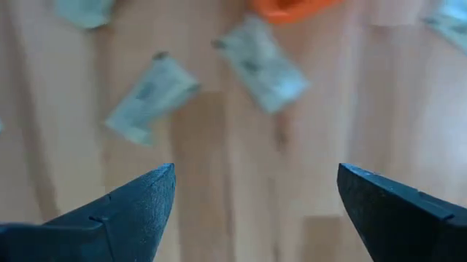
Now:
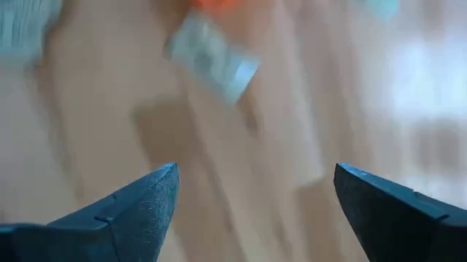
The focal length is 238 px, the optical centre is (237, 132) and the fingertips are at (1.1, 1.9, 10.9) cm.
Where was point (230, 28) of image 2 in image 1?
[287, 41]
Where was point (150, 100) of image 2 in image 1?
[189, 89]
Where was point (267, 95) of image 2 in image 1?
[306, 117]
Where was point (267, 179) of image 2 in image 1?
[279, 199]
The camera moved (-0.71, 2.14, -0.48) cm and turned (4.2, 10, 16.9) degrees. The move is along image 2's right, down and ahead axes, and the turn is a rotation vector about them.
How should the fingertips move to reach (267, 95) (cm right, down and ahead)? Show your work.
Same point in image 1: (306, 117)
Lens distortion: small
Without the rotation = (306, 117) rotated by (-4.2, -10, -16.9) degrees = (259, 122)
Shift in y = 122 − 95 = 27 px
Pixels from centre = 122 − 132 = -10 px
Depth = (focal length × move down − pixels from centre × move ahead) / shift = (238 × 2.14 − (-10) × (-0.48)) / 27 = (509.32 − 4.8) / 27 = 504.52 / 27 = 18.7 cm
Right of the camera = (x − centre x) × depth / focal length = (267 − 237) × 18.7 / 238 = 2.4 cm
Down from the camera = (y − centre y) × depth / focal length = (95 − 132) × 18.7 / 238 = -2.9 cm
Offset = (right, down, depth) − fingertips = (2.4, -2.9, 18.7) − (1.1, 1.9, 10.9) = (1.3, -4.8, 7.8) cm
Between the fingers? no
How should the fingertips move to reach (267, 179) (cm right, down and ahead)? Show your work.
Same point in image 1: (279, 199)
Lens distortion: small
Without the rotation = (279, 199) rotated by (-4.2, -10, -16.9) degrees = (258, 207)
Shift in y = 207 − 179 = 28 px
Pixels from centre = 207 − 132 = 75 px
Depth = (focal length × move down − pixels from centre × move ahead) / shift = (238 × 2.14 − 75 × (-0.48)) / 28 = (509.32 − (-36)) / 28 = 545.32 / 28 = 19.5 cm
Right of the camera = (x − centre x) × depth / focal length = (267 − 237) × 19.5 / 238 = 2.5 cm
Down from the camera = (y − centre y) × depth / focal length = (179 − 132) × 19.5 / 238 = 3.9 cm
Offset = (right, down, depth) − fingertips = (2.5, 3.9, 19.5) − (1.1, 1.9, 10.9) = (1.4, 2.0, 8.6) cm
Between the fingers? no
